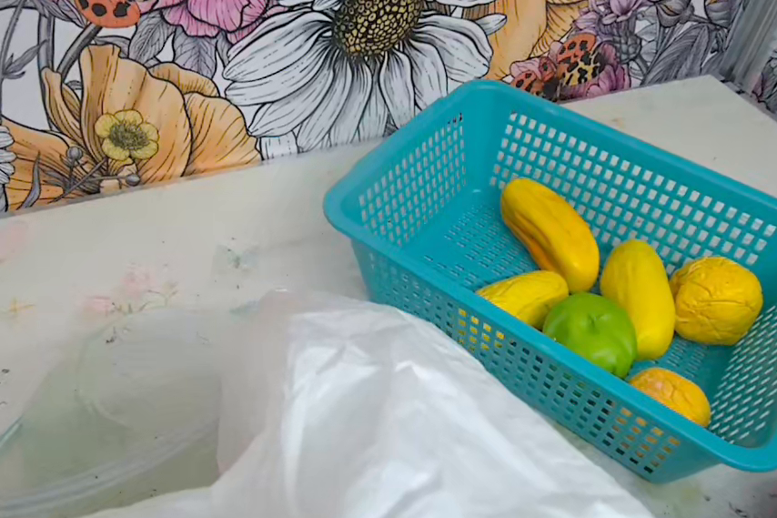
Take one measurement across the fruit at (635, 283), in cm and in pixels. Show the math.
True span ≈ 9.2 cm
Endpoints: (616, 248), (669, 344)
Span in the image = √((669 − 616)² + (344 − 248)²) = 110 px
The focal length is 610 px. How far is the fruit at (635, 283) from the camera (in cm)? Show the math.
Depth = focal length × true span / span in the image = 610 × 9.2 / 110 = 51.0 cm
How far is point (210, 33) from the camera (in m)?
0.60
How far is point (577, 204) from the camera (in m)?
0.61
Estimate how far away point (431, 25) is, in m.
0.68
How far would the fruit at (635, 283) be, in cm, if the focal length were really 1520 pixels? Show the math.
Depth = focal length × true span / span in the image = 1520 × 9.2 / 110 = 127.1 cm
